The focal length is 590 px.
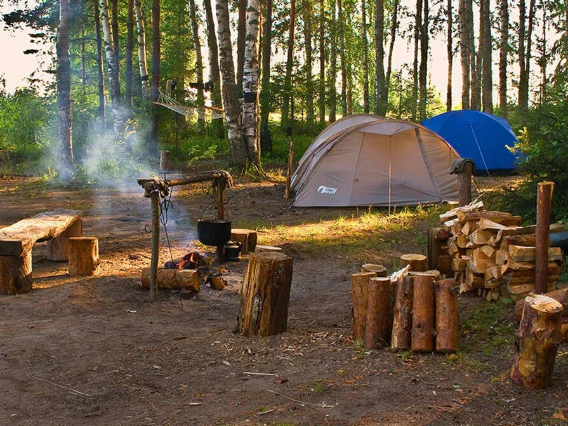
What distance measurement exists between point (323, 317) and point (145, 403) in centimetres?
223

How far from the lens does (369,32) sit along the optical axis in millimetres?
38962

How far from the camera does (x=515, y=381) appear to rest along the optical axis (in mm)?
3817

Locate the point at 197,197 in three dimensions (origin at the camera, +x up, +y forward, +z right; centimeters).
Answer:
(34, 1335, -196)

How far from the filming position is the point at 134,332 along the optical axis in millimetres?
5135

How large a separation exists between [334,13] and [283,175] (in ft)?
61.9

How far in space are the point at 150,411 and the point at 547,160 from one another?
5746 mm

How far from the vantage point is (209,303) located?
250 inches

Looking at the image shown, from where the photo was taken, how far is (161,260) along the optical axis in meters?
7.91

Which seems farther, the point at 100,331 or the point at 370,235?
the point at 370,235

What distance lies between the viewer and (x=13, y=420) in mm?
3514

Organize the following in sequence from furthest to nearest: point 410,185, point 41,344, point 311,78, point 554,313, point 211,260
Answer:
point 311,78, point 410,185, point 211,260, point 41,344, point 554,313

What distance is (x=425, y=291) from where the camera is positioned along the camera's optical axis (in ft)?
14.5

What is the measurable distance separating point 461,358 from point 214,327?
2.21 meters

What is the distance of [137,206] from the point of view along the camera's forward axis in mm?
12254

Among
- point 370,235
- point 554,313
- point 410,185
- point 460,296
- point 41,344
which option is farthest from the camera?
point 410,185

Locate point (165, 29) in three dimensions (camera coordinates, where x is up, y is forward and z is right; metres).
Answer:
(9.26, 29.83, -5.96)

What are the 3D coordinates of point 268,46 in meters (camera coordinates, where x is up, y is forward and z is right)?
(6.10, 21.76, -0.58)

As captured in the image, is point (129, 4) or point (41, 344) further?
point (129, 4)

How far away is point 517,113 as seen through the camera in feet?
27.7

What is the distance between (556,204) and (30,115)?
23451 millimetres

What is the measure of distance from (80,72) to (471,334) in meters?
39.7

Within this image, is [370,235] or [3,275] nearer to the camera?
[3,275]
